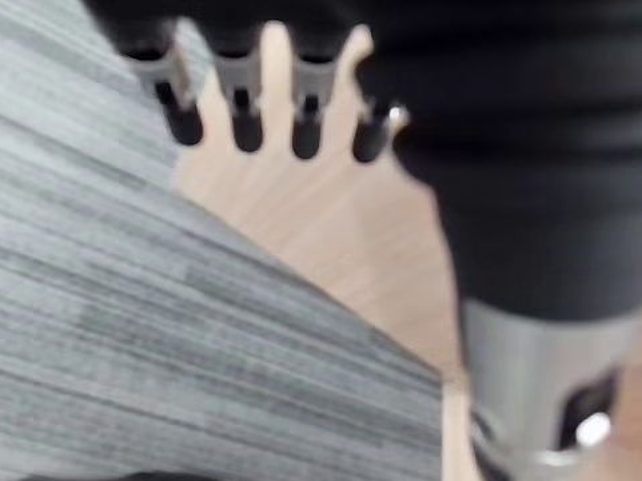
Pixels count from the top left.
**Along the viewing direction, how far away is the point at <236, 107>, in inches? Roughly is fine.**
about 5 inches

**Along the viewing direction, how far away is the point at <46, 198>, in inches? Roughly is fine.**
about 16 inches

**Along the viewing direction, how far away is the point at <142, 299>, in inches? Roughly is fine.**
about 16 inches

**Along the viewing direction, how far away is the point at <545, 460>, in inches? Roughly is fine.**
about 2 inches

**Along the viewing direction, how far away is the point at <38, 182>, in inches? Roughly is fine.**
about 16 inches

**Along the viewing direction, how far away is the point at <76, 461>, in inches? Roughly is fine.**
about 13 inches

**The point at <91, 404> is how far from the camera, in inches? Roughly is fine.**
about 14 inches

**Measure the straight-line distance from the point at <46, 198> to the point at <545, 460>. Report lengths in inches. Roughly is fine.**
about 18 inches

